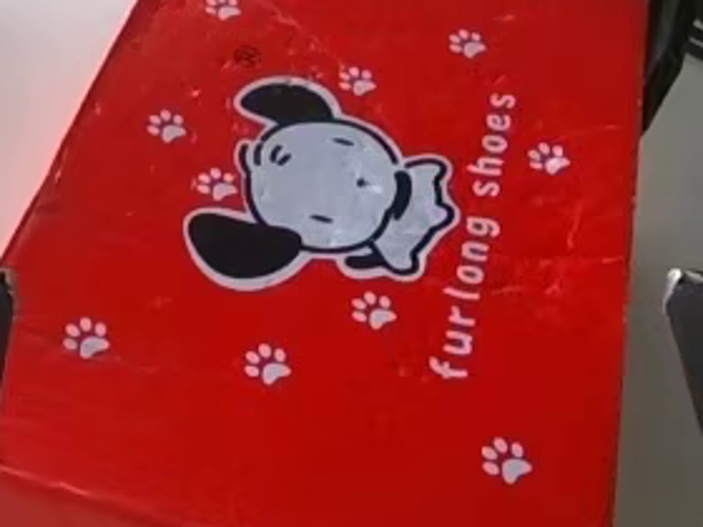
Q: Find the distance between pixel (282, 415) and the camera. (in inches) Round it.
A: 8 in
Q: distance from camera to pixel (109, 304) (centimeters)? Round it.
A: 21 cm
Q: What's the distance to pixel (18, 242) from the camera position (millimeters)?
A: 218 mm
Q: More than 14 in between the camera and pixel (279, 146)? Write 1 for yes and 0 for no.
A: 0
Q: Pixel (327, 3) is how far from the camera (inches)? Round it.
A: 11 in
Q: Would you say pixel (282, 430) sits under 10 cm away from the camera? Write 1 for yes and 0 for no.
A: 0
